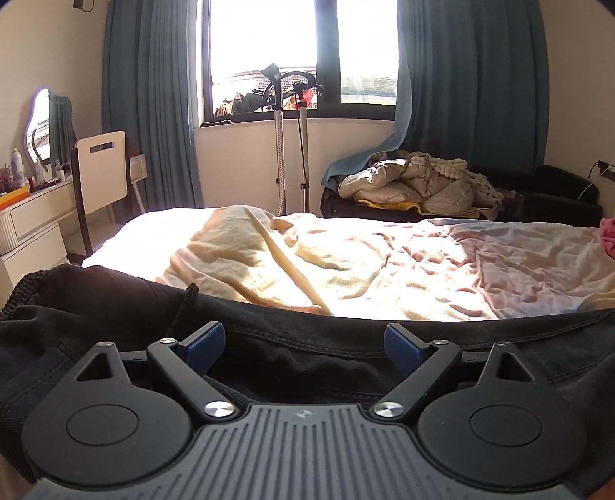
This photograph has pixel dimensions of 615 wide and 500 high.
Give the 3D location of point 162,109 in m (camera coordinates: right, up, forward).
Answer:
(-0.879, 0.919, 1.460)

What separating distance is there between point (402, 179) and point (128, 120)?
1724mm

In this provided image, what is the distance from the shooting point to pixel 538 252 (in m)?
0.50

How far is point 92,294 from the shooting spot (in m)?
0.24

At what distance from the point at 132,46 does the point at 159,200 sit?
112.3 centimetres

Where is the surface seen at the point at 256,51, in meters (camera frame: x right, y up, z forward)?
(-0.314, 1.363, 1.527)

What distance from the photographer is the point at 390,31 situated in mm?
1350

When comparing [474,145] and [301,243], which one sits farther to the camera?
[474,145]

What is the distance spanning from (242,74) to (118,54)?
92.0 cm

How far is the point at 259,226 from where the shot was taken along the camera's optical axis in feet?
1.64

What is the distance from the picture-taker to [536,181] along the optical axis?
1430 mm

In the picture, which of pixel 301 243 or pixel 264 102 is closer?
pixel 301 243

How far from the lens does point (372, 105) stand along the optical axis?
1571 mm

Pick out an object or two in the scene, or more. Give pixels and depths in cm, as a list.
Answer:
- rumpled cream sheet (246, 250): 45.1 cm
- bed (384, 265): 46.7 cm
- braided drawstring (184, 303): 24.7 cm
- black garment (291, 357): 23.9 cm

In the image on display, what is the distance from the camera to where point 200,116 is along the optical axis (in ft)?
5.37

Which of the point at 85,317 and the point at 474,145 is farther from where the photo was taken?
the point at 474,145

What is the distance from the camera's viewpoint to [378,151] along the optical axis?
1.52 meters

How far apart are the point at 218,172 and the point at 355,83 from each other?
1043mm
